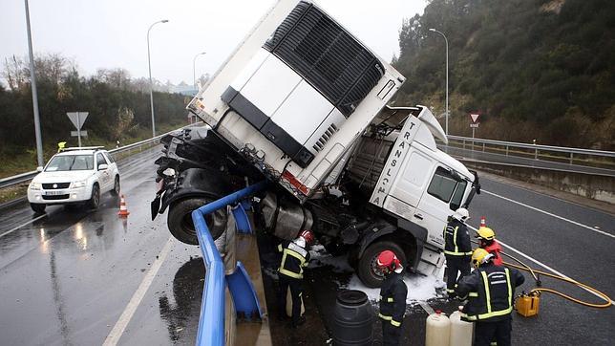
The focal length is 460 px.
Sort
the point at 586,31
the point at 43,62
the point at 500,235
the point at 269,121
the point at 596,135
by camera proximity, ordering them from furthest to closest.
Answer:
the point at 43,62 → the point at 586,31 → the point at 596,135 → the point at 500,235 → the point at 269,121

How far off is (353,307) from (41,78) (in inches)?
1310

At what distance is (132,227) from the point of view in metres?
11.1

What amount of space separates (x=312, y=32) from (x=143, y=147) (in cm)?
3089

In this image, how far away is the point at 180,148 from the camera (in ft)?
30.7

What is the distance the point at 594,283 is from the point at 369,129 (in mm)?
5020

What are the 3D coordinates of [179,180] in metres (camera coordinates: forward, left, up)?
(8.62, 2.43, -0.14)

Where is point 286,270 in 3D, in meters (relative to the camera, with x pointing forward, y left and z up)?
(6.01, 0.27, -1.29)

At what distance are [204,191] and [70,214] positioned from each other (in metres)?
6.63

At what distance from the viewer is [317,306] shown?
6.99 meters

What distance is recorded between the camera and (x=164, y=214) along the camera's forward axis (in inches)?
497

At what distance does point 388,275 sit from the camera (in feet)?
17.3

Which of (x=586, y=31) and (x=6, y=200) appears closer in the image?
(x=6, y=200)

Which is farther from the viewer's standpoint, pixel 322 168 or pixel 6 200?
pixel 6 200

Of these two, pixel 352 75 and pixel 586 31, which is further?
pixel 586 31

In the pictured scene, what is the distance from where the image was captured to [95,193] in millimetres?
13133

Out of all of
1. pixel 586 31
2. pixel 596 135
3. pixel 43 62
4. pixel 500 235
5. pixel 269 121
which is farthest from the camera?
pixel 43 62

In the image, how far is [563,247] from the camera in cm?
1024

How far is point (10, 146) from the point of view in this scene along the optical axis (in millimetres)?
25344

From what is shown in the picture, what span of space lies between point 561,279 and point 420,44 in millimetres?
64732

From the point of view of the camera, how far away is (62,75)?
35.2 m

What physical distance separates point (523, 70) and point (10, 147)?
34.5m

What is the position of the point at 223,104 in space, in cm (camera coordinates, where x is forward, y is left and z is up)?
(702, 129, 105)
